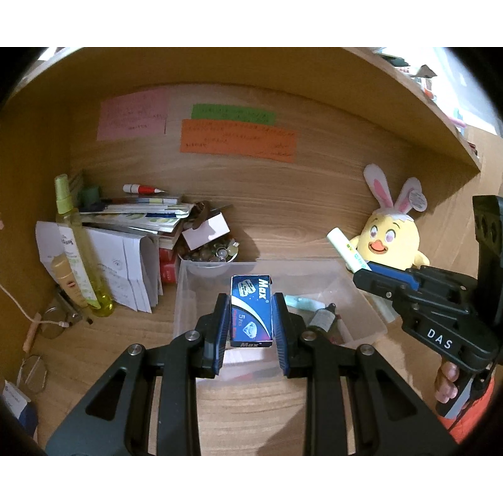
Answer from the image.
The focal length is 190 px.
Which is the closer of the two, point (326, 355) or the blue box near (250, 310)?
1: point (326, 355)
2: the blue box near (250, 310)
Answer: 1
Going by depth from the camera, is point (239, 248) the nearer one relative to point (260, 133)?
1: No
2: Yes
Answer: 1
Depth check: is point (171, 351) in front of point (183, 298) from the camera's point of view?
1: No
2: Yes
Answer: 2
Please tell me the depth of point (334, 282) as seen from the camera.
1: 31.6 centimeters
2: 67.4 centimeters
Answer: 1
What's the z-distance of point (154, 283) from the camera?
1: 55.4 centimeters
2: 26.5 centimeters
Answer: 2
